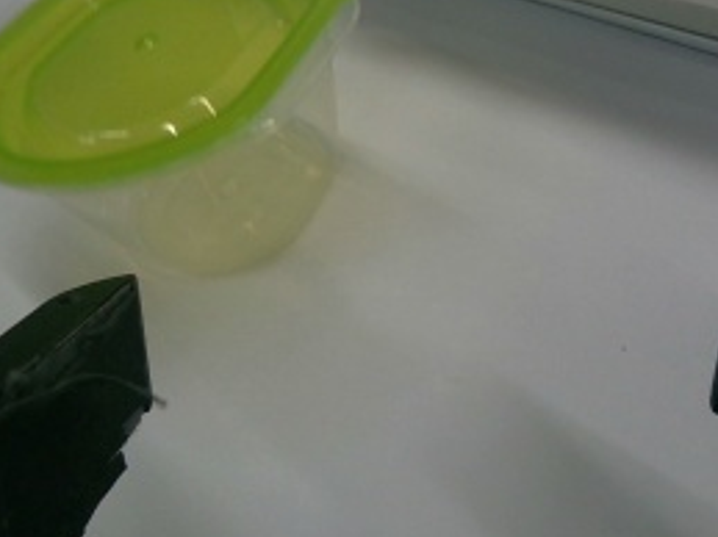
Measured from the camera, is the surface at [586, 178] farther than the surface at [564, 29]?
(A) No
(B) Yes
A

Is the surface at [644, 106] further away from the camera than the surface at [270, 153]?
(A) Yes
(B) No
B

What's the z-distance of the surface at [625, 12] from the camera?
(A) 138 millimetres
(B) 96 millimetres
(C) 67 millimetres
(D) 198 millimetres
D

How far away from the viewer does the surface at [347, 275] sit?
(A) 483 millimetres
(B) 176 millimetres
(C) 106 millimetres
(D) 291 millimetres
B

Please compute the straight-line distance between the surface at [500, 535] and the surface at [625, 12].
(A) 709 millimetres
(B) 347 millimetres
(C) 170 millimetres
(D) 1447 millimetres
C

